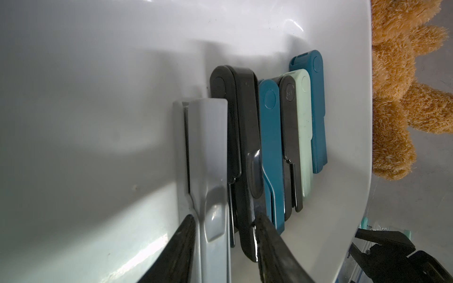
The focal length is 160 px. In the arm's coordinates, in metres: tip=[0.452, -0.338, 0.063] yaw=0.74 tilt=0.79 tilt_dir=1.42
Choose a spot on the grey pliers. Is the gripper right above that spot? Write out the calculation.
Grey pliers: pixel (208, 151)
Where the gripper would land: (224, 223)
Error right in the image ~ -0.012 m
Error up in the image ~ 0.042 m
Image right, in the arm's axes = (cos(yaw), sin(yaw)) = (cos(0.74), sin(0.74)) = (0.738, 0.674)
Image up, in the arm's axes = (-sin(yaw), cos(yaw)) = (-0.674, 0.738)
Move = error right * image right + error up * image up = -0.012 * (0.738, 0.674) + 0.042 * (-0.674, 0.738) = (-0.037, 0.023) m
New position = tip + move = (0.452, -0.338) + (-0.037, 0.023) = (0.415, -0.315) m
Length of the move = sqrt((-0.037)**2 + 0.023**2) = 0.044 m
Lined up (within 0.02 m)? 0.044 >= 0.02, so no
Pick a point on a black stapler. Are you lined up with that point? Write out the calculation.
Black stapler: pixel (245, 110)
Where the gripper would land: (224, 223)
Error right in the image ~ 0.018 m
Error up in the image ~ 0.065 m
Image right, in the arm's axes = (cos(yaw), sin(yaw)) = (cos(0.74), sin(0.74)) = (0.738, 0.674)
Image up, in the arm's axes = (-sin(yaw), cos(yaw)) = (-0.674, 0.738)
Move = error right * image right + error up * image up = 0.018 * (0.738, 0.674) + 0.065 * (-0.674, 0.738) = (-0.031, 0.060) m
New position = tip + move = (0.452, -0.338) + (-0.031, 0.060) = (0.421, -0.278) m
Length of the move = sqrt((-0.031)**2 + 0.060**2) = 0.068 m
Lined up (within 0.02 m)? 0.068 >= 0.02, so no
